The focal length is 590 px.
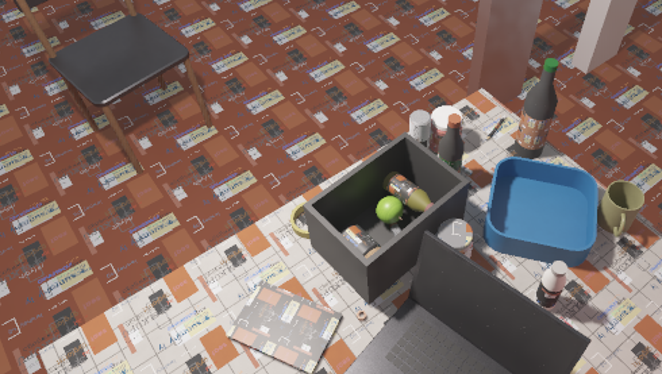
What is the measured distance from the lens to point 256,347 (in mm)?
1246

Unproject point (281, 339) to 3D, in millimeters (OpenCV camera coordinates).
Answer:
(-99, 313, 1251)

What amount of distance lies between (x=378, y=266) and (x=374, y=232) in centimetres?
20.3

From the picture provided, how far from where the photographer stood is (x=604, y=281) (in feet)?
4.16

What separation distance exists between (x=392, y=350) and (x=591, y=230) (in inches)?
20.67

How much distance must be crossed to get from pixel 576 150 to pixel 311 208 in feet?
6.05

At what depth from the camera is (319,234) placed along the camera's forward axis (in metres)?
1.28

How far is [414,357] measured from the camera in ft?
3.94

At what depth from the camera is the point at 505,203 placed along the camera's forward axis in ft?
4.62

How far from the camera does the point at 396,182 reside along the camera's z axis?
136.2 centimetres

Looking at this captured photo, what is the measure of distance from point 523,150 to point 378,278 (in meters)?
0.54

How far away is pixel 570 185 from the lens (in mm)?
1415

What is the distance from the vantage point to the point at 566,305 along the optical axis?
124.3 cm

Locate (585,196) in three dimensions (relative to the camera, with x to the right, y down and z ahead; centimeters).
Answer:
(62.6, 2.5, 139.6)

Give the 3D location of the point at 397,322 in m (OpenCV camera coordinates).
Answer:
(0.141, 0.284, 1.248)

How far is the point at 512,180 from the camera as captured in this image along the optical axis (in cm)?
144.8
